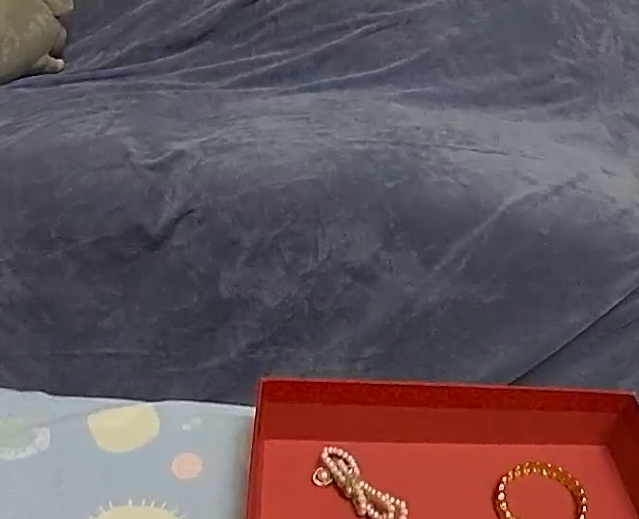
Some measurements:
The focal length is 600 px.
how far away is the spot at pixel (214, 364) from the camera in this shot I'd say 32.1 in.
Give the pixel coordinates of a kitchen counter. I can't answer that: there isn't a kitchen counter in the photo.
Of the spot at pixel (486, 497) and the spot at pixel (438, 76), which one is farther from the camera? The more distant is the spot at pixel (438, 76).
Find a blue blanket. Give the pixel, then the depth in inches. (392, 141), 32.5 in
